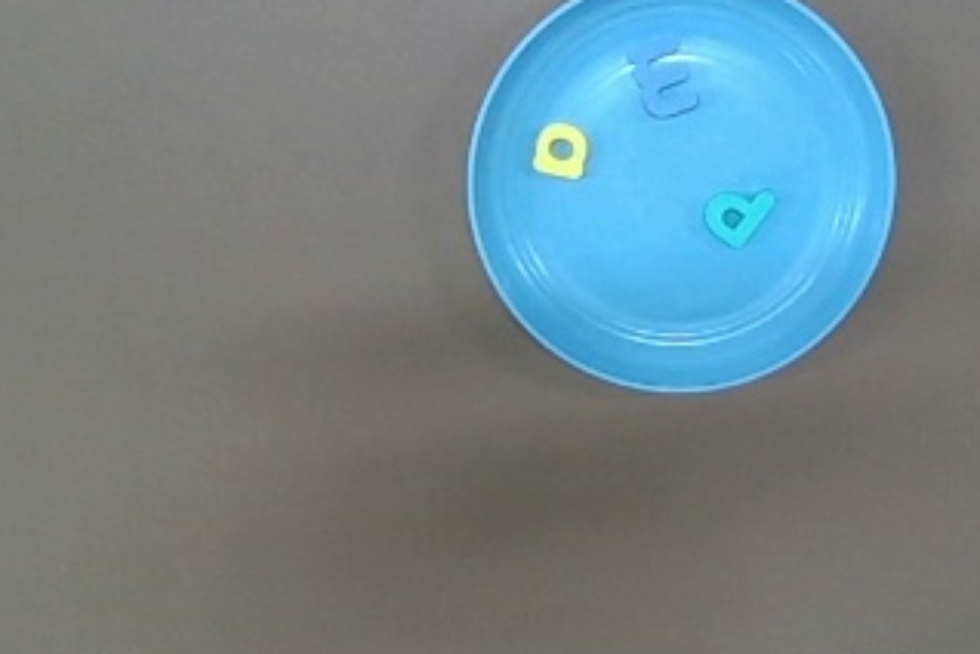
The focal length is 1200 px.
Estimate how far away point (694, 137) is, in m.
0.566
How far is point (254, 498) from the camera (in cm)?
60.5
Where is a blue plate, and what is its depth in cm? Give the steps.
Position in the image: (679, 186)
Endpoints: (469, 180), (895, 180)
Apparent span = 895 − 469 = 426 px
Real span ≈ 19.7 cm
Depth = focal length × real span / apparent span = 1200 × 19.7 / 426 = 55.5 cm
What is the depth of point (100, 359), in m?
0.593
